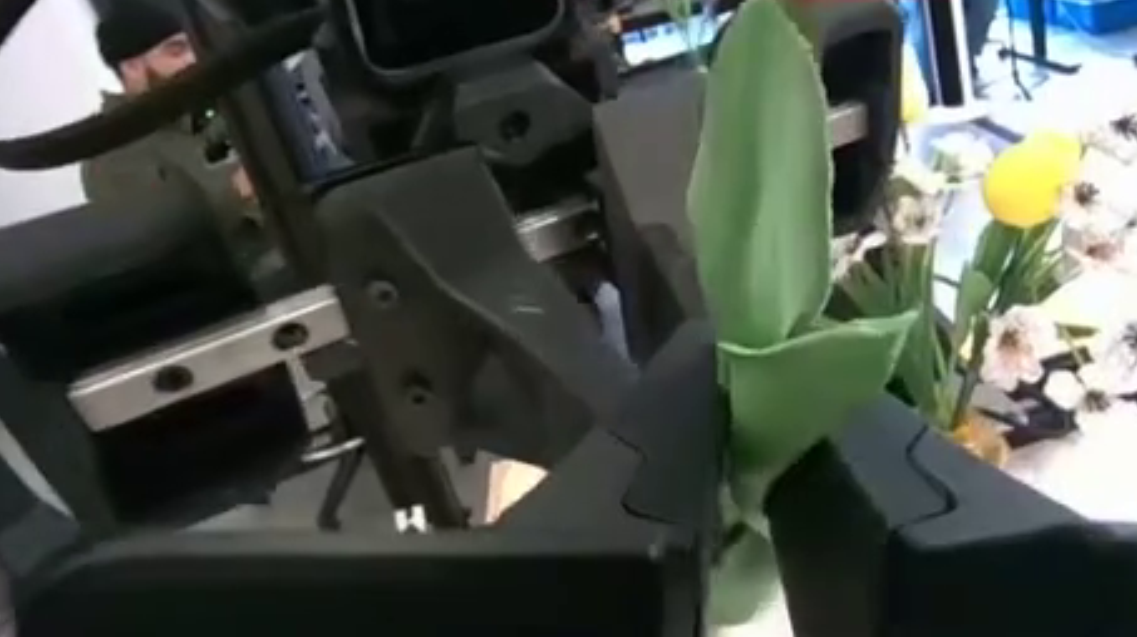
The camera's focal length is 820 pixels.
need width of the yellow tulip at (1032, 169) 3.5 centimetres.
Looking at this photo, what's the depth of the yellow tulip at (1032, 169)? 38.4 centimetres.
